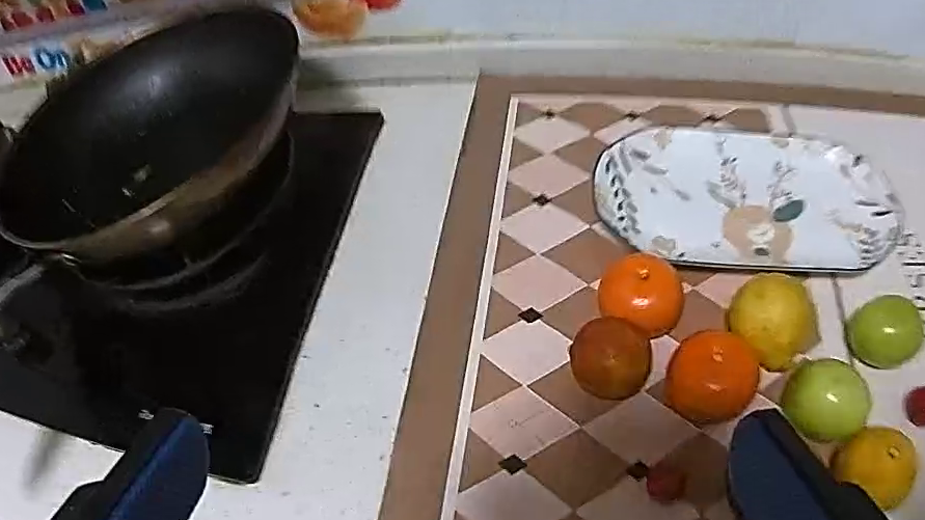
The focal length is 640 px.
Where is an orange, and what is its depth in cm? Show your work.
Location: (643, 293)
Edge pixels: (604, 273), (682, 310)
Apparent size = sqrt((682 - 604)**2 + (310 - 273)**2) = 86 px
Actual size ~ 6.2 cm
Distance = focal length * actual size / apparent size = 640 * 6.2 / 86 = 46.1 cm
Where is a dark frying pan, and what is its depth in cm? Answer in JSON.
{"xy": [152, 134], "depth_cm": 58.0}
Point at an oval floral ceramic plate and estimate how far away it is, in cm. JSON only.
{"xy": [688, 194], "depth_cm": 52.7}
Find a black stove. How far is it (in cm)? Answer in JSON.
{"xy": [77, 358], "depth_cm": 48.9}
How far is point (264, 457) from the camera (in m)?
0.418
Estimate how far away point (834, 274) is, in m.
0.459
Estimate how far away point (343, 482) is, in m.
0.404
